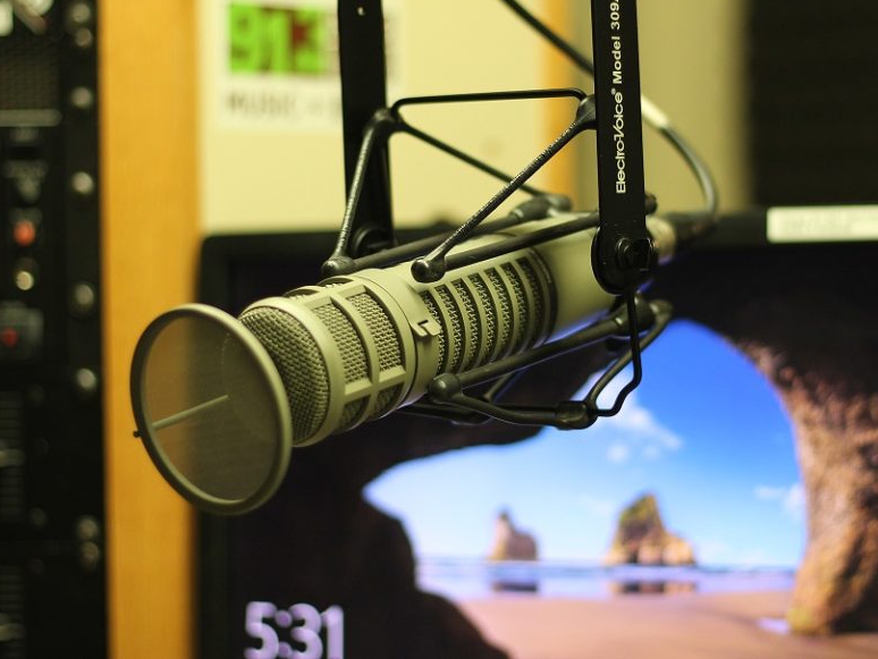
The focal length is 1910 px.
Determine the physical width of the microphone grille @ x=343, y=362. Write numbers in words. Five centimetres.
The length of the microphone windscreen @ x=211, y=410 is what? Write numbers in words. Seven centimetres.
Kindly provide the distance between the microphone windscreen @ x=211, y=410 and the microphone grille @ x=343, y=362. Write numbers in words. Five centimetres.
